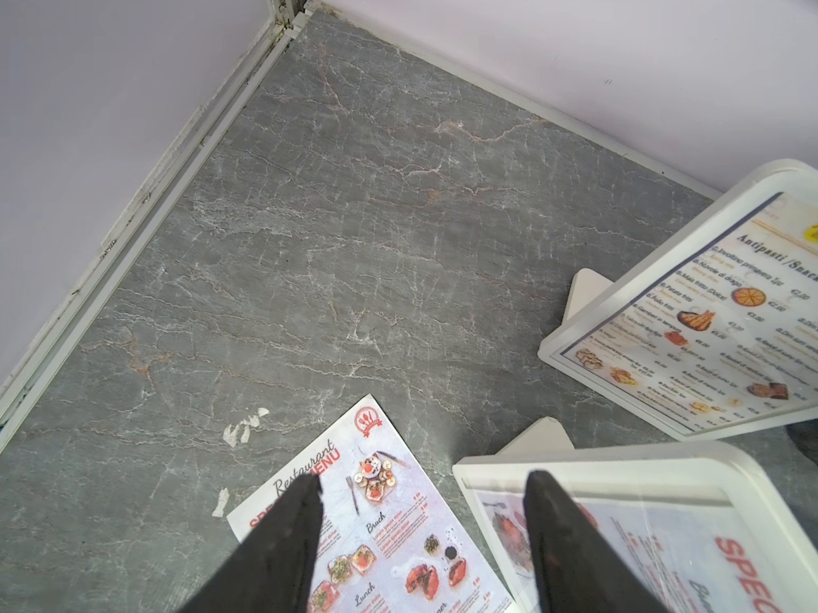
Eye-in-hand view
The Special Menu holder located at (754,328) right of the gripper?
yes
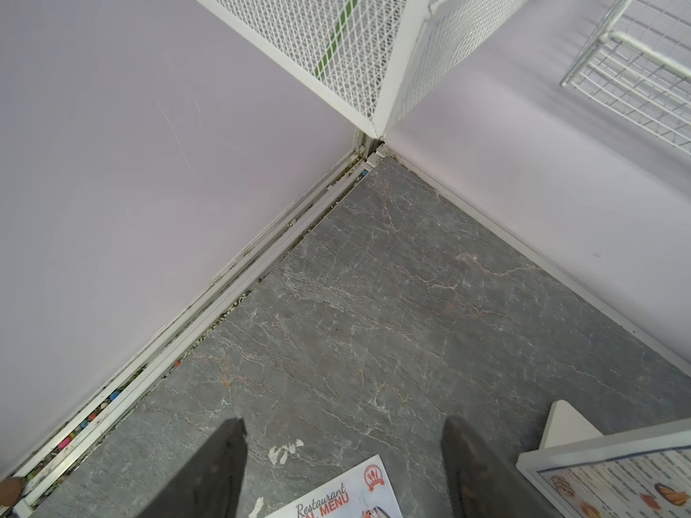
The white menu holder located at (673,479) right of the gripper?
yes
